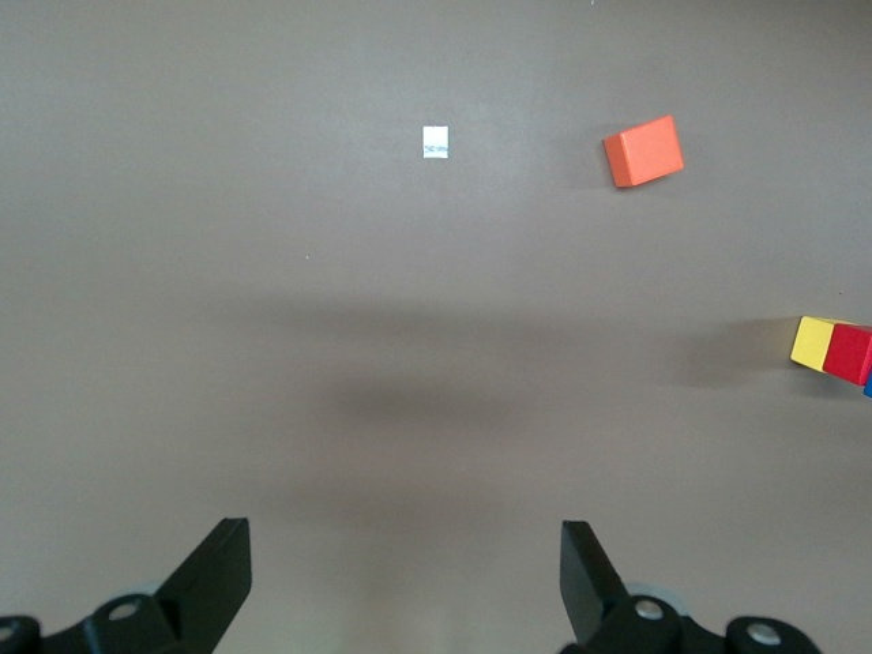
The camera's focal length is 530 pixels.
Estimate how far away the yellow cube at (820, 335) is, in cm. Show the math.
Actual span ≈ 5.3 cm
Endpoints: (809, 366), (827, 318)
Span in the image = sqrt((827 - 809)^2 + (366 - 318)^2) = 51 px
Distance = focal length * actual span / span in the image = 530 * 5.3 / 51 = 55.1 cm
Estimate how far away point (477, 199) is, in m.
0.52
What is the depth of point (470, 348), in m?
0.55
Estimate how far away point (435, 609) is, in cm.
62.6
